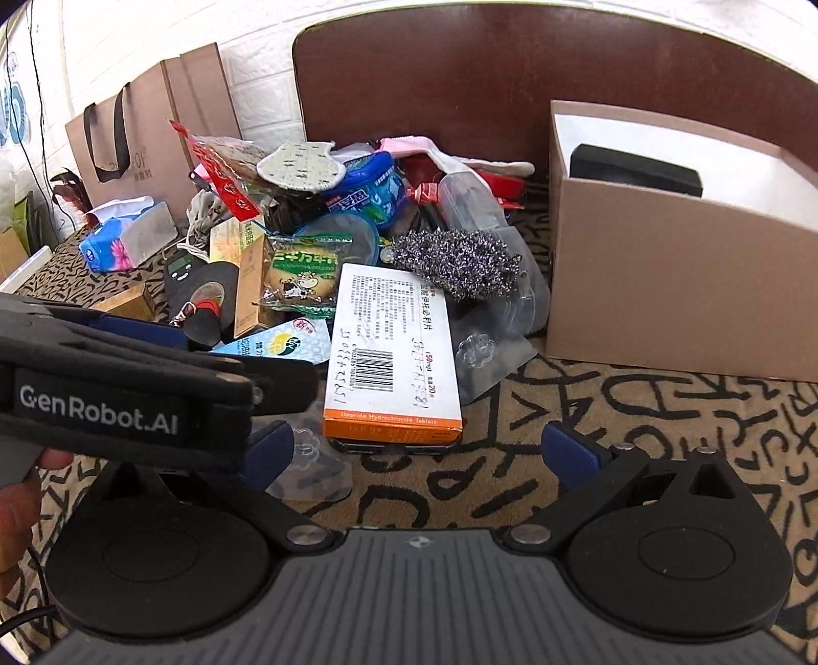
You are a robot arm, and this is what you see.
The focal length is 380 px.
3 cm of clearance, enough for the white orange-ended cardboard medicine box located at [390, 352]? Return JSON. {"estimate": false}
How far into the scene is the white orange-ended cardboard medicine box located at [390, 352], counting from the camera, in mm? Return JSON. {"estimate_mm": 204}
